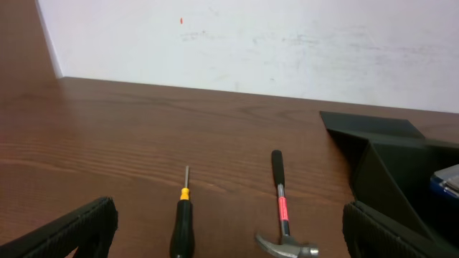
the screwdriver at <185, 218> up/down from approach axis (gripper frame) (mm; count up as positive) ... -138
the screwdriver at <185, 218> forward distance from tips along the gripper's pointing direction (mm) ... 124
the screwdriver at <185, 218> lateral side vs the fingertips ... left
